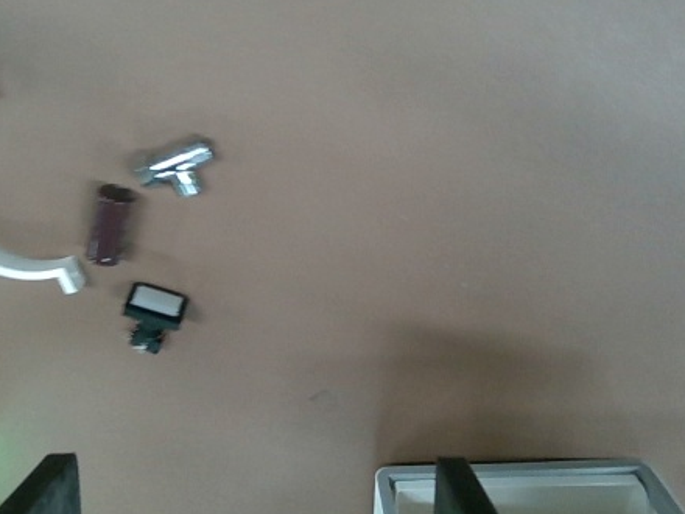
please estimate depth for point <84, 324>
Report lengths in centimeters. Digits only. 53.2
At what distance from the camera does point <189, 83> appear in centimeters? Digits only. 44.1
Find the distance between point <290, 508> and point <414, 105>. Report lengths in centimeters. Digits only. 45.1
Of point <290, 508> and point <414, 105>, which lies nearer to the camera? point <414, 105>
